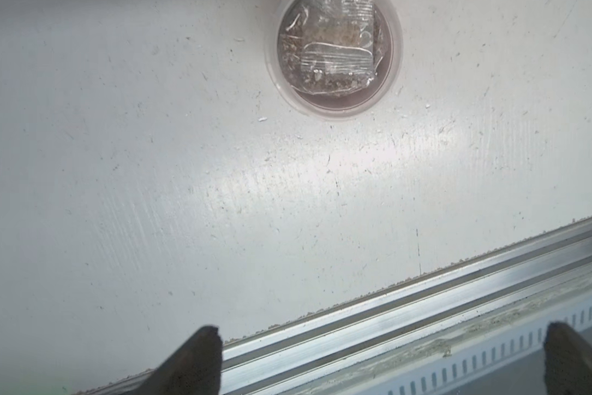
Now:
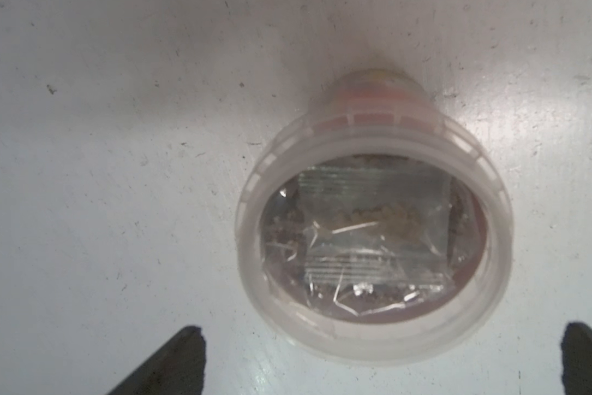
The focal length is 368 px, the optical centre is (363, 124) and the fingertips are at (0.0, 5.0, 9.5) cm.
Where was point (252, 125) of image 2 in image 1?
[239, 27]
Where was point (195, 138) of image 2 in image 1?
[197, 34]
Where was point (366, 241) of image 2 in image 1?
[331, 45]
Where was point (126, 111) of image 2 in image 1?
[149, 11]
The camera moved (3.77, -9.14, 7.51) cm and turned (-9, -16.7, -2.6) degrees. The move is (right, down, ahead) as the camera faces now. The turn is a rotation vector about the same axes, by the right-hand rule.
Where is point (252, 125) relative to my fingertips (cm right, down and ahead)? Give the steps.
In image 1: (239, 27)
Lens distortion: small
Without the rotation = (239, 27) rotated by (9, 16.7, 2.6) degrees = (353, -35)
Disparity in y = -35 − 125 = -160 px
Pixels from centre = -35 − 124 = -159 px
Depth = (focal length × move down − pixels from centre × move ahead) / disparity = (368 × (-9.14) − (-159) × 7.51) / (-160) = (-3363.52 − (-1194.09)) / (-160) = -2169.43 / (-160) = 13.6 cm
Right of the camera = (x − centre x) × depth / focal length = (252 − 363) × 13.6 / 368 = -4.1 cm
Down from the camera = (y − centre y) × depth / focal length = (125 − 124) × 13.6 / 368 = 0.0 cm
Offset = (right, down, depth) − fingertips = (-4.1, 0.0, 13.6) − (0.0, 5.0, 9.5) = (-4.1, -5.0, 4.1) cm
Would closing now pinch that exact spot? no
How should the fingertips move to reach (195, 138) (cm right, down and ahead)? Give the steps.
In image 1: (197, 34)
Lens distortion: small
Without the rotation = (197, 34) rotated by (9, 16.7, 2.6) degrees = (314, -25)
Disparity in y = -25 − 138 = -163 px
Pixels from centre = -25 − 124 = -149 px
Depth = (focal length × move down − pixels from centre × move ahead) / disparity = (368 × (-9.14) − (-149) × 7.51) / (-163) = (-3363.52 − (-1118.99)) / (-163) = -2244.53 / (-163) = 13.8 cm
Right of the camera = (x − centre x) × depth / focal length = (195 − 363) × 13.8 / 368 = -6.3 cm
Down from the camera = (y − centre y) × depth / focal length = (138 − 124) × 13.8 / 368 = 0.5 cm
Offset = (right, down, depth) − fingertips = (-6.3, 0.5, 13.8) − (0.0, 5.0, 9.5) = (-6.3, -4.5, 4.3) cm
Would closing now pinch that exact spot? no
